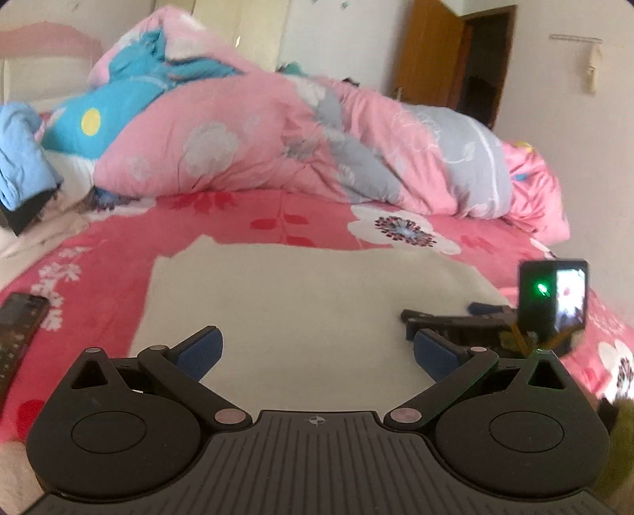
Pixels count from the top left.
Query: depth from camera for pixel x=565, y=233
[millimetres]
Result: 744
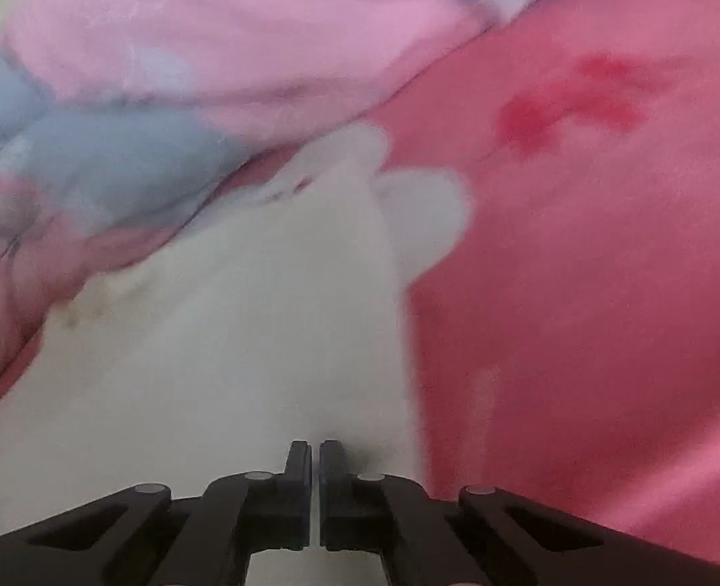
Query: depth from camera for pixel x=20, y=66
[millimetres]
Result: 328
